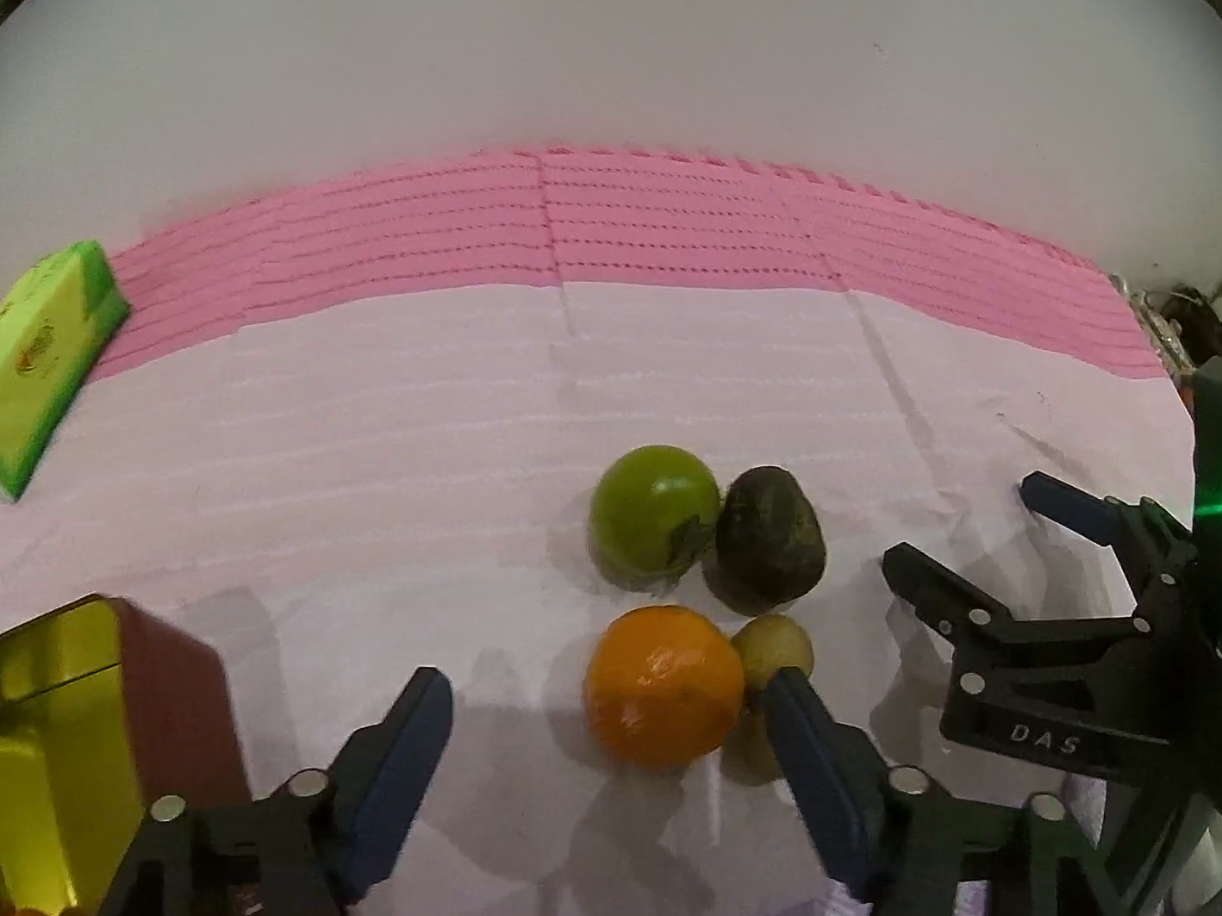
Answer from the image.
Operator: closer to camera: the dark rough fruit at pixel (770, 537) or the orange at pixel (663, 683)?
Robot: Going with the orange.
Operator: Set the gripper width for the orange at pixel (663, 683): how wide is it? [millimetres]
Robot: About 39 millimetres.
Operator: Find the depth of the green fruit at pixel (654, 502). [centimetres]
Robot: Somewhere near 14 centimetres.
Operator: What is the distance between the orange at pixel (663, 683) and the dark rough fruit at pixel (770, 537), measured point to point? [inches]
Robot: Straight line: 2 inches.
